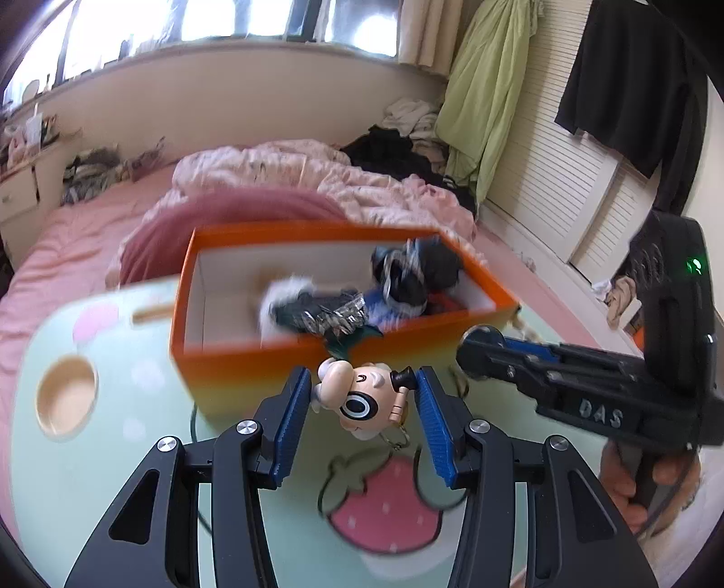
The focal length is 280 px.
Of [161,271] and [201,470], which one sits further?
[161,271]

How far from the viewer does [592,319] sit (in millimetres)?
707

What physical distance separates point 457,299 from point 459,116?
1109mm

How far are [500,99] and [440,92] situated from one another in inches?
14.30

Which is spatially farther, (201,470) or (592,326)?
(592,326)

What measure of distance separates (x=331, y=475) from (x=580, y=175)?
108.5 cm

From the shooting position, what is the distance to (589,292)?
0.71 meters

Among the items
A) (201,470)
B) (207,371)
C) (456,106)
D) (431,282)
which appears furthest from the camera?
(456,106)

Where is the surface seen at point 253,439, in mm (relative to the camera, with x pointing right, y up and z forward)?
(-30, -38, 73)

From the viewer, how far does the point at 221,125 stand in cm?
84.8

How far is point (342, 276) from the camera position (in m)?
0.26

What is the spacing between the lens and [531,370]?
0.417ft

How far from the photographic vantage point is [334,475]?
142mm

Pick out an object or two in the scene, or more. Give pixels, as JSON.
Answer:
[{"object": "pastel worktop", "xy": [113, 475]}, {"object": "orange box", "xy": [317, 358]}]

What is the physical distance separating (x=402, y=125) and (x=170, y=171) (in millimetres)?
1004

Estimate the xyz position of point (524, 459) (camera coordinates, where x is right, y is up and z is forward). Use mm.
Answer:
(50, -44, 63)

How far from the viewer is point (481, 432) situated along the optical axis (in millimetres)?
74

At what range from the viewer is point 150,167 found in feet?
2.58
